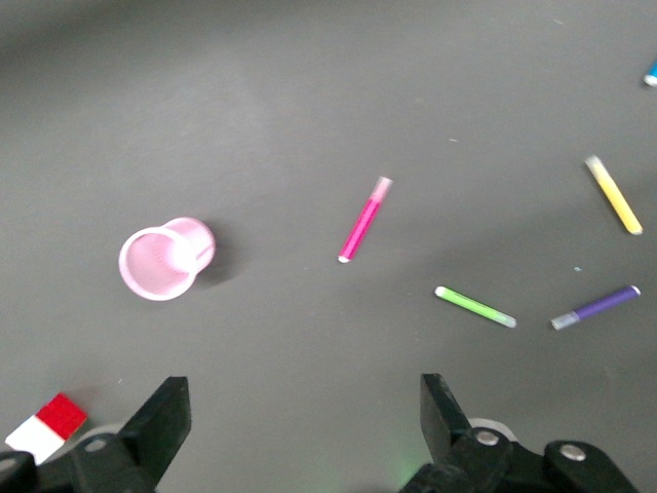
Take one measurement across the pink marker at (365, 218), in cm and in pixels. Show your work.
Actual span ≈ 13.4 cm
Opposite edges: (342, 262), (387, 179)
Span in pixels = √((387 − 342)² + (262 − 179)²) = 94 px
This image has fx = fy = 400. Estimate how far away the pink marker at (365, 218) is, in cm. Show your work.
Distance = focal length × actual span / span in pixels = 400 × 13.4 / 94 = 57.0 cm
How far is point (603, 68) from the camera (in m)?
0.532
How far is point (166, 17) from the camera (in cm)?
50.7
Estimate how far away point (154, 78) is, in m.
0.522
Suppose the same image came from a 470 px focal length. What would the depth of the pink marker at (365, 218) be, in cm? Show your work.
Distance = focal length × actual span / span in pixels = 470 × 13.4 / 94 = 67.0 cm
